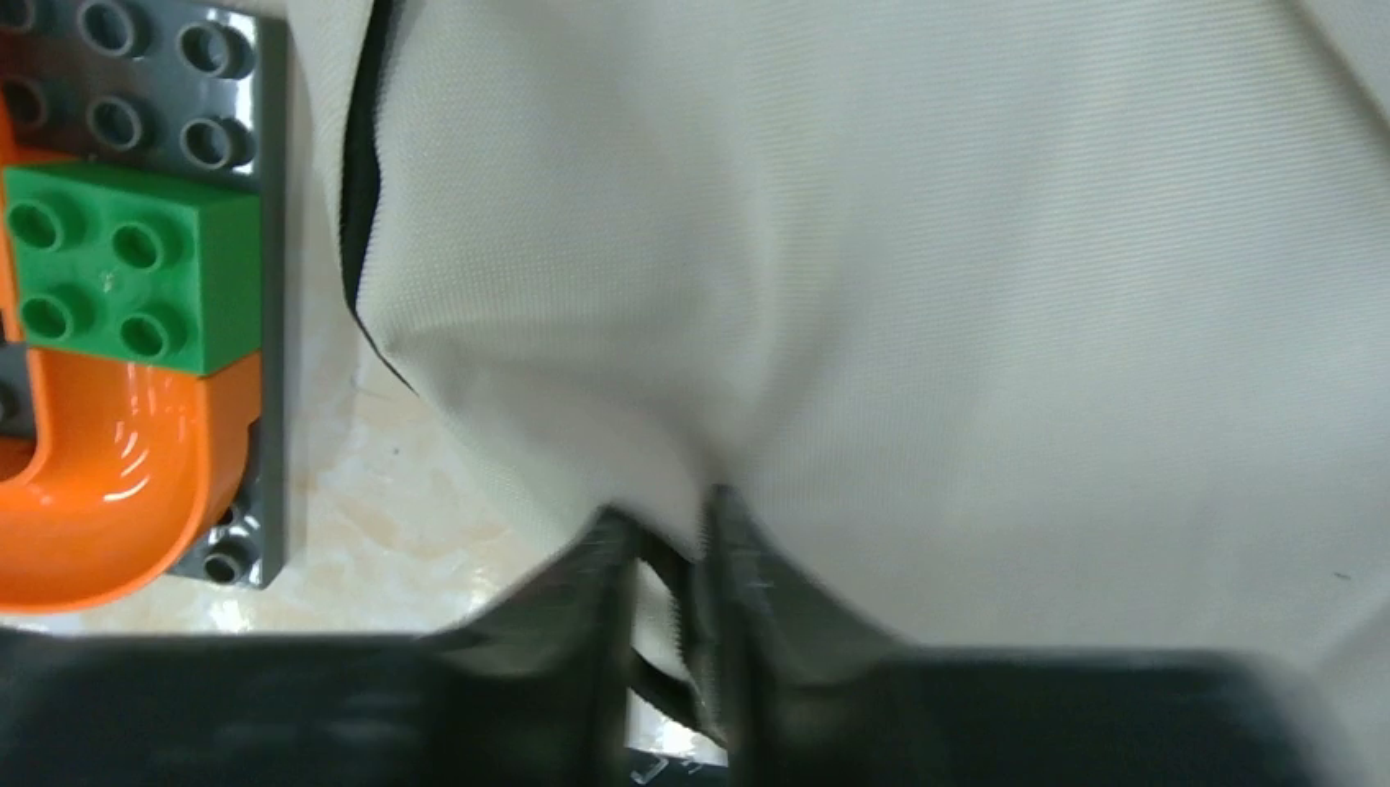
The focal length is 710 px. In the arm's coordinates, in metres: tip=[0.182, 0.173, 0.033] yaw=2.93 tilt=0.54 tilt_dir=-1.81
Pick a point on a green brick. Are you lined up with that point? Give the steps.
Green brick: at (136, 241)
Going straight down, the gripper lands at: (676, 469)
Offset right in the image ≈ -0.100 m
Offset up in the image ≈ 0.052 m
Image right, in the arm's axes = (cos(yaw), sin(yaw)) = (cos(2.93), sin(2.93)) = (-0.978, 0.210)
Image up, in the arm's axes = (-sin(yaw), cos(yaw)) = (-0.210, -0.978)
Move = offset right × image right + offset up × image up = -0.100 × (-0.978, 0.210) + 0.052 × (-0.210, -0.978) = (0.087, -0.072) m
Target = tip + move = (0.182, 0.173) + (0.087, -0.072) = (0.269, 0.101) m
Length of the move = √(0.087² + (-0.072)²) = 0.113 m
Lined up (within 0.02 m)? 0.113 ≥ 0.02, so no
